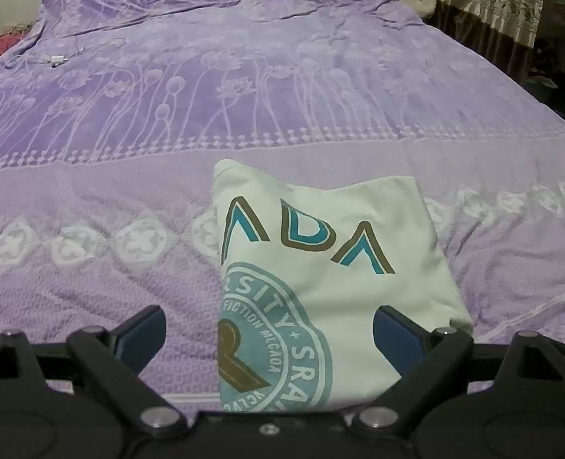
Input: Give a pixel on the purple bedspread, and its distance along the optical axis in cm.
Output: (x=113, y=175), 51 centimeters
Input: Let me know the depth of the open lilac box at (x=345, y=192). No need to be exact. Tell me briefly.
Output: The camera can't see the open lilac box from here.
